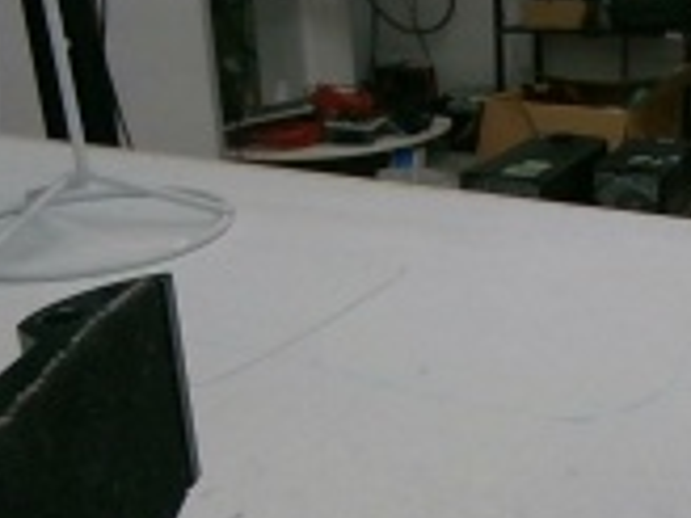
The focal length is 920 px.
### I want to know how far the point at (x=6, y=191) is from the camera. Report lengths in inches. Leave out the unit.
22.5

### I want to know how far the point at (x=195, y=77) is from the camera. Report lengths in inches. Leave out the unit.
83.1

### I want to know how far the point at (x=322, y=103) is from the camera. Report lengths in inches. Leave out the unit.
103.4

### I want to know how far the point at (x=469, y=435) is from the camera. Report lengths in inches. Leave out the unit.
10.1

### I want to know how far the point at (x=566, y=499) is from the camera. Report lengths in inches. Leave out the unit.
8.8

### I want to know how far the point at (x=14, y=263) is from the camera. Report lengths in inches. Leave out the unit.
17.3

